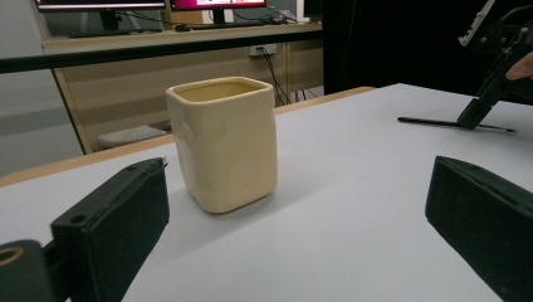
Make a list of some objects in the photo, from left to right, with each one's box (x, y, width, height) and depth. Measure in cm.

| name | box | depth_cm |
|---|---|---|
| black keyboard | [68, 29, 94, 9] | 148.8 |
| cream ceramic cup | [166, 77, 112, 136] | 21.9 |
| black keyboard | [175, 21, 93, 10] | 169.2 |
| power outlet | [249, 44, 28, 13] | 159.5 |
| black pen | [397, 117, 118, 15] | 44.6 |

